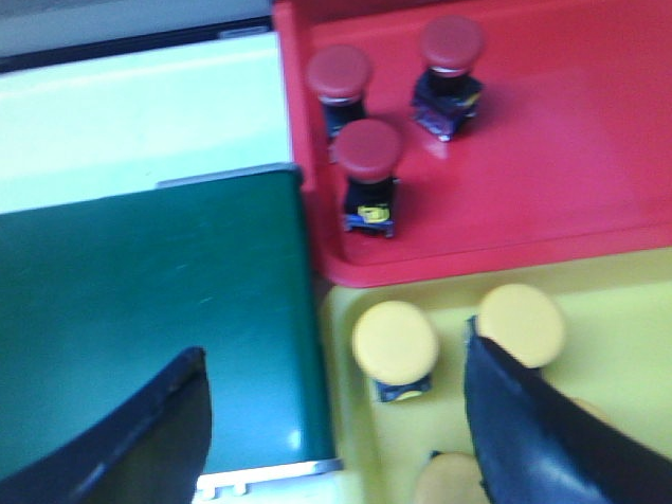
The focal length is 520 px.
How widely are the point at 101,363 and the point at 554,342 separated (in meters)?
0.211

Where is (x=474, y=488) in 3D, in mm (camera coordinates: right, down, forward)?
(56, 95, 214)

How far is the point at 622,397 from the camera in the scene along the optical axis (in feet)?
0.961

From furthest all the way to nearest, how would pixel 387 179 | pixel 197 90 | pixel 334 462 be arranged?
pixel 197 90
pixel 387 179
pixel 334 462

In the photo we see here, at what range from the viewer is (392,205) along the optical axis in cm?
31.2

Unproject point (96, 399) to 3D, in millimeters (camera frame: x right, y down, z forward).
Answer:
(-112, 69, 248)

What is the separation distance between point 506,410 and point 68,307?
0.786ft

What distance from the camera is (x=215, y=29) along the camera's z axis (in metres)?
0.425

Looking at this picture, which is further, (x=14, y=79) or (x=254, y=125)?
(x=14, y=79)

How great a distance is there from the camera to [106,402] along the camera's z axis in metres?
0.247

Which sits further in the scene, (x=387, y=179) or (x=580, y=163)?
(x=580, y=163)

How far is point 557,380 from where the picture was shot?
299 millimetres

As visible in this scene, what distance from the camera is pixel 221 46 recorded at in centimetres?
42.1

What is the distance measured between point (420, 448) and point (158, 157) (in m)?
0.268

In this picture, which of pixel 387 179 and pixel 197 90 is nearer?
pixel 387 179

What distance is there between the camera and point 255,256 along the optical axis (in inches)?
10.58

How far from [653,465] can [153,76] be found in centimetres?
42.6

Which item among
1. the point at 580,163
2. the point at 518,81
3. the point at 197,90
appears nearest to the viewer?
the point at 580,163

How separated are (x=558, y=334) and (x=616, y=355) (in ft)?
0.309

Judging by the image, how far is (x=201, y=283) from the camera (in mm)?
266

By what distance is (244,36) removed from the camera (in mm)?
423

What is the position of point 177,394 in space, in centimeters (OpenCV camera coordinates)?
(-2.8, 2.5, 9.2)

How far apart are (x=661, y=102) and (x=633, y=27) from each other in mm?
69
